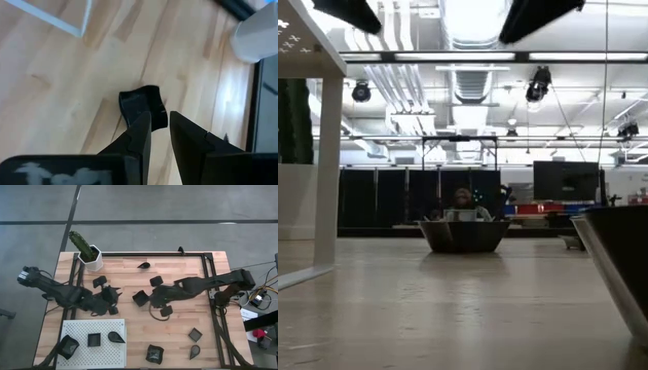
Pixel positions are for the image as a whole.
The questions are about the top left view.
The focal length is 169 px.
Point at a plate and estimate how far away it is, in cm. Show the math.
Pixel: (139, 100)
Endpoints: (122, 115), (163, 104)
Apparent size = √((163 - 122)² + (115 - 104)²) = 42 px
Physical size ≈ 7.8 cm
Depth = focal length · physical size / apparent size = 169 · 7.8 / 42 = 31.4 cm
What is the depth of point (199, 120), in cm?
40.4
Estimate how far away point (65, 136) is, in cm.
27.8
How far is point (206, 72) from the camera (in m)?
0.44
